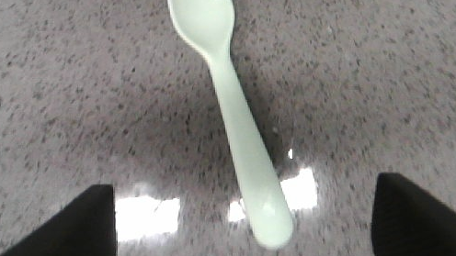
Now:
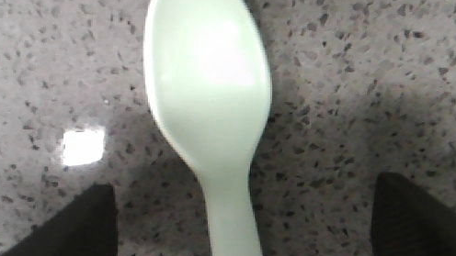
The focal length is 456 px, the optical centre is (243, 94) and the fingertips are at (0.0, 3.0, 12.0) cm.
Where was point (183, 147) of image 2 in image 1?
[188, 35]
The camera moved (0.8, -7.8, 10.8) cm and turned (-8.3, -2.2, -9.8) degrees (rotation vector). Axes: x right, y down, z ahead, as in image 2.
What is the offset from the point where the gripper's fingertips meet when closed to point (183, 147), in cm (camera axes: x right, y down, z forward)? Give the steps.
Same point in image 1: (188, 35)
Lens distortion: small
With the camera's turn undone = (188, 35) rotated by (8.3, 2.2, 9.8) degrees = (221, -41)
Shift in y = -41 − 147 = -188 px
Pixels from centre = -41 − 94 = -135 px
Depth = (focal length × move down − pixels from centre × move ahead) / shift = (456 × (-7.8) − (-135) × 10.8) / (-188) = (-3556.8 − (-1458)) / (-188) = -2098.8 / (-188) = 11.2 cm
Right of the camera = (x − centre x) × depth / focal length = (183 − 243) × 11.2 / 456 = -1.5 cm
Down from the camera = (y − centre y) × depth / focal length = (147 − 94) × 11.2 / 456 = 1.3 cm
From the fingertips = (right, down, depth) − fingertips = (-1.5, 1.3, 11.2) − (0.0, 3.0, 12.0) = (-1.5, -1.7, -0.8) cm
Between the fingers? no
